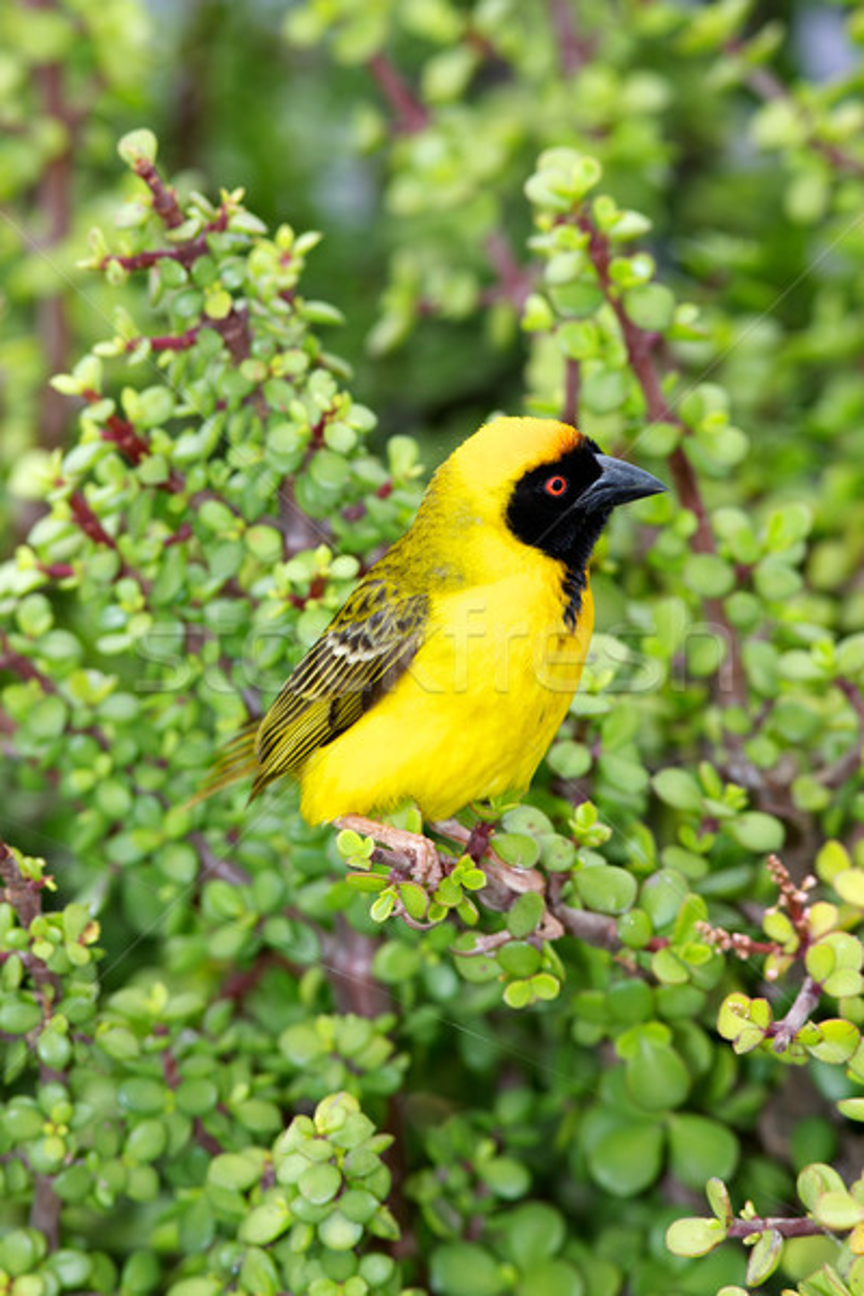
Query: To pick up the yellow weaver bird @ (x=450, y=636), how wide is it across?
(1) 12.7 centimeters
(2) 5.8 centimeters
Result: (2) 5.8 centimeters
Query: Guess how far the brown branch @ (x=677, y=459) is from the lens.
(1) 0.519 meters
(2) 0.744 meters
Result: (1) 0.519 meters
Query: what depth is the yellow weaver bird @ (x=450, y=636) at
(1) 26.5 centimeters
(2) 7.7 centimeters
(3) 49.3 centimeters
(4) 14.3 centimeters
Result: (3) 49.3 centimeters
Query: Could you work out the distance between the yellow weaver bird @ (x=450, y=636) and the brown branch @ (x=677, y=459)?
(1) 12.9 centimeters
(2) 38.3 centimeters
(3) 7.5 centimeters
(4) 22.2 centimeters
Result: (3) 7.5 centimeters
